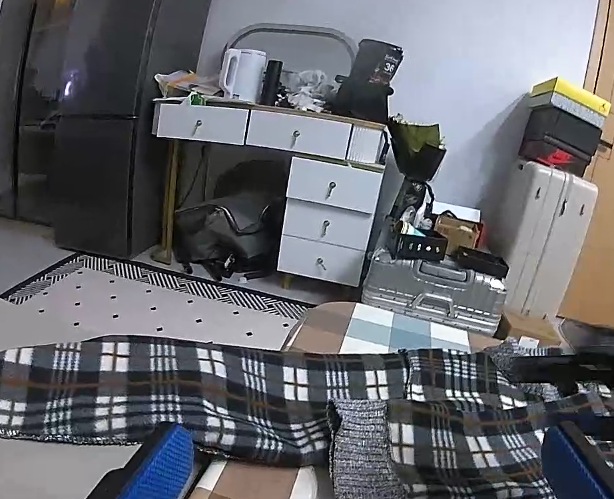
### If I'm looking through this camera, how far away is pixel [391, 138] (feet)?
Around 5.0 feet.

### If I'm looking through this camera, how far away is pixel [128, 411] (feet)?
Around 0.9 feet.

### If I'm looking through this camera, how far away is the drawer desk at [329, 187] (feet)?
Around 4.7 feet.

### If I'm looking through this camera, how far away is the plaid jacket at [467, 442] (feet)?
Around 1.1 feet.

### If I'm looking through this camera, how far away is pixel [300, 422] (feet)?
Around 1.1 feet.

